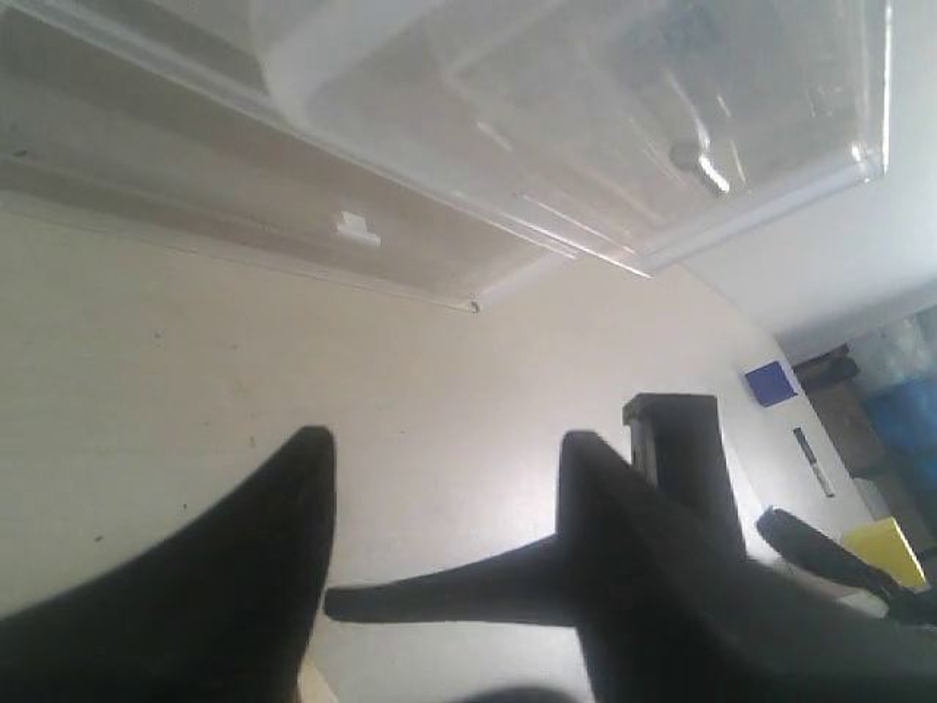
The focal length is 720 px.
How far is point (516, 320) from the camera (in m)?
0.521
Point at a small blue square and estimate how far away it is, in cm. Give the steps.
Position in the image: (769, 384)
Edge pixels: (761, 366), (779, 401)
Span in the image = sqrt((779 - 761)**2 + (401 - 366)**2) = 39 px
Real span ~ 6.8 cm
Depth = focal length * real span / span in the image = 720 * 6.8 / 39 = 125.5 cm
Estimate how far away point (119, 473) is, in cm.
21.3
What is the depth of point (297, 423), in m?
0.284
